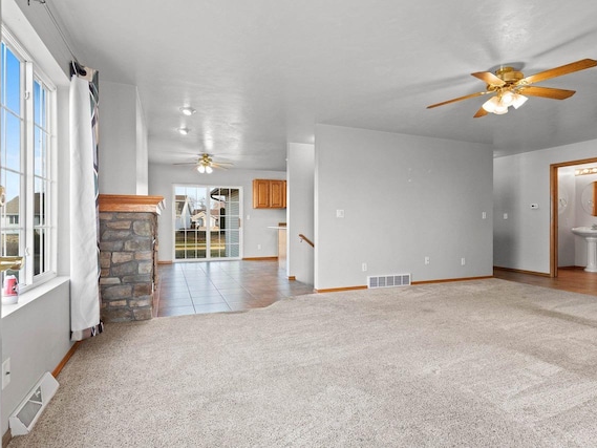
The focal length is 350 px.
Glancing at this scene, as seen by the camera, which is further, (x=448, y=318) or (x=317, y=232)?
(x=317, y=232)

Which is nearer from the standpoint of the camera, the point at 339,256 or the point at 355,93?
the point at 355,93

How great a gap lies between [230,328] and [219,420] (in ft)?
5.17

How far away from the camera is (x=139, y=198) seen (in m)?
3.32

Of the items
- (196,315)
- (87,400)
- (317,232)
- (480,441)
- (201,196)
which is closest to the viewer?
(480,441)

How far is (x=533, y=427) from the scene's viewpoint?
5.87ft

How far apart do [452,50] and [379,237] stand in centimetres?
305

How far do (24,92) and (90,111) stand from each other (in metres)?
0.59

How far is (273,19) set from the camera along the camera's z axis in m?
2.45

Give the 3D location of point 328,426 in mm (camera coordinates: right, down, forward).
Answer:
(151, 1017, 1772)

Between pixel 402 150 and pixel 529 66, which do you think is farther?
pixel 402 150

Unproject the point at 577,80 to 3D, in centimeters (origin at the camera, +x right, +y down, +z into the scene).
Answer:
(273, -141, 352)

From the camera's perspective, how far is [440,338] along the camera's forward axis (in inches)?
122

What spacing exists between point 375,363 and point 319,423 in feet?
2.87

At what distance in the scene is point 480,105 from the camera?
14.0 ft

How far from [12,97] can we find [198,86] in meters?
1.84

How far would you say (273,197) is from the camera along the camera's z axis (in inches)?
369

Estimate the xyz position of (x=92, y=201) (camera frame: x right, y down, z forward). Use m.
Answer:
(-1.63, -0.17, 2.73)

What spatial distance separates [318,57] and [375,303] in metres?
2.89

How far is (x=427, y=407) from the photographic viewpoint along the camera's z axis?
6.42ft

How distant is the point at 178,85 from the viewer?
3.57 meters

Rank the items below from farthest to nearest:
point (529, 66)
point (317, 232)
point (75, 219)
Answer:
point (317, 232), point (529, 66), point (75, 219)

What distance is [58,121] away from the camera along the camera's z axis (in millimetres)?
2667
